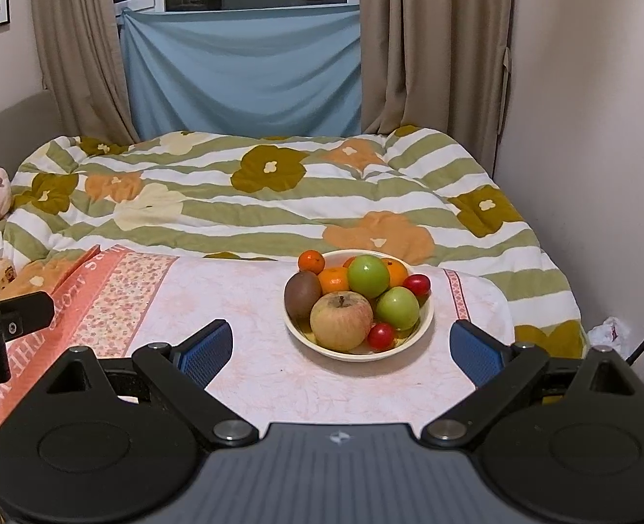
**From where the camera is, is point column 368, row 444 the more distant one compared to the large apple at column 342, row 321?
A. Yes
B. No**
B

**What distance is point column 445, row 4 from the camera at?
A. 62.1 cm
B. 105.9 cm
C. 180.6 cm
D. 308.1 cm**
B

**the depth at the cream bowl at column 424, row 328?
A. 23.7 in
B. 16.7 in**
B

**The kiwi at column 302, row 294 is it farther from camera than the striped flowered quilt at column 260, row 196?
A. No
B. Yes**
A

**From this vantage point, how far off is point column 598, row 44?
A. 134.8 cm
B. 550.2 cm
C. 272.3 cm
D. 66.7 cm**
D

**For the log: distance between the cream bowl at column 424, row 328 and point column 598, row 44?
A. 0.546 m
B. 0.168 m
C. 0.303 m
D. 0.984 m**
D

